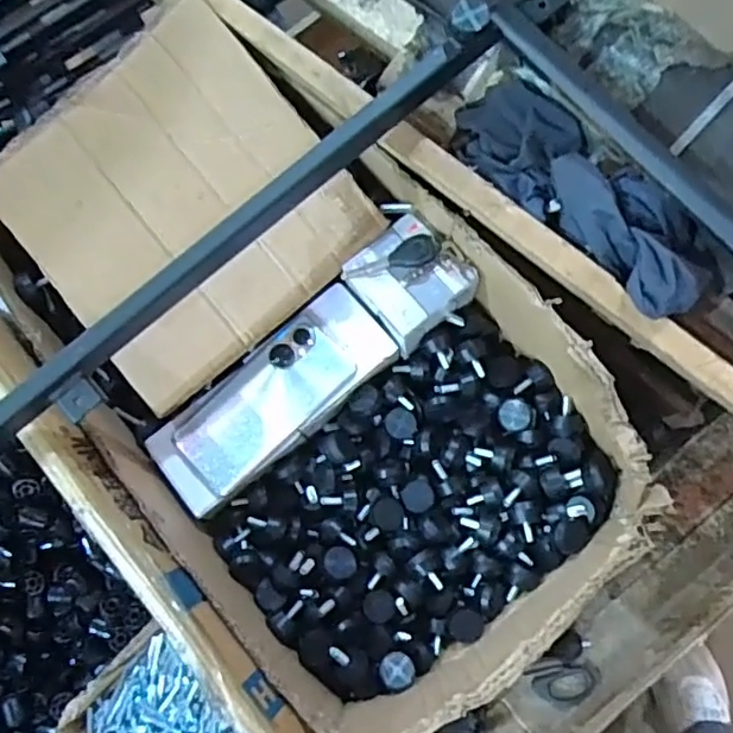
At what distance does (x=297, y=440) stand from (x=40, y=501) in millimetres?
221

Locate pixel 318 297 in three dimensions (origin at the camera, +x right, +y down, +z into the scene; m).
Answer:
(-0.042, -0.060, 0.596)

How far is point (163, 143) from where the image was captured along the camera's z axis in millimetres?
576

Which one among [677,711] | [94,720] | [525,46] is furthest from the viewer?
[677,711]

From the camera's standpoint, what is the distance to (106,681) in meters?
0.539

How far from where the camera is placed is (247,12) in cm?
55.4

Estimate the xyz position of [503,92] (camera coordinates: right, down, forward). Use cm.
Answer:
(10.6, -21.2, 53.7)

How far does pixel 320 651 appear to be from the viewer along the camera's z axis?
548 millimetres

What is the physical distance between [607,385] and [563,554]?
5.71 inches

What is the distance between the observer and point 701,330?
514 millimetres

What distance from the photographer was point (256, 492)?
0.587 metres

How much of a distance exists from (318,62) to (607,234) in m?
0.261

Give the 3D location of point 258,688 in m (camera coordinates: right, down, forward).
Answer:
(-0.075, 0.223, 0.459)

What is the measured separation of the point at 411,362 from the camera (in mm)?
603

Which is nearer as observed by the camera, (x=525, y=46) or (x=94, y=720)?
(x=525, y=46)

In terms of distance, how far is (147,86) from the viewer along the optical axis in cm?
57.0

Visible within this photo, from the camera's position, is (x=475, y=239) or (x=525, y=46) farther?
(x=475, y=239)

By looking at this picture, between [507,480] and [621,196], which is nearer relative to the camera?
[621,196]

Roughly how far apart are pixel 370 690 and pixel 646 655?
26.4 centimetres

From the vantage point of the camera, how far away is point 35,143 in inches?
22.48

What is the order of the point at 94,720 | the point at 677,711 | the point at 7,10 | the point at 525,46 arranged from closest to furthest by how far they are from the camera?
the point at 525,46
the point at 94,720
the point at 677,711
the point at 7,10

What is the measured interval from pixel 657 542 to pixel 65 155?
2.108ft

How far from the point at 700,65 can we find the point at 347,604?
1.609 ft
